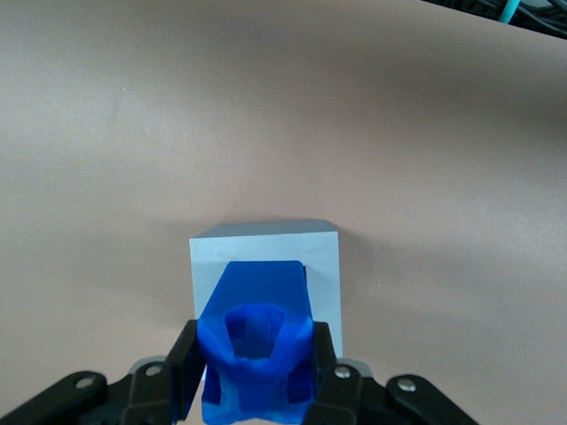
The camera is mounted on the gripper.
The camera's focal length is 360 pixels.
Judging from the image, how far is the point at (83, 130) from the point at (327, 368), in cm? approximately 27.9 cm
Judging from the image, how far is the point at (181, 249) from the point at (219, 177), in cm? approximately 6.8 cm
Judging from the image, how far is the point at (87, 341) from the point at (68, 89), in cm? approximately 21.1 cm
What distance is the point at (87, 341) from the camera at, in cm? approximately 30.2 cm
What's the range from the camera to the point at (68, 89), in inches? approximately 11.4 in
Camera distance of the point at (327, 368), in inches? approximately 4.4 in
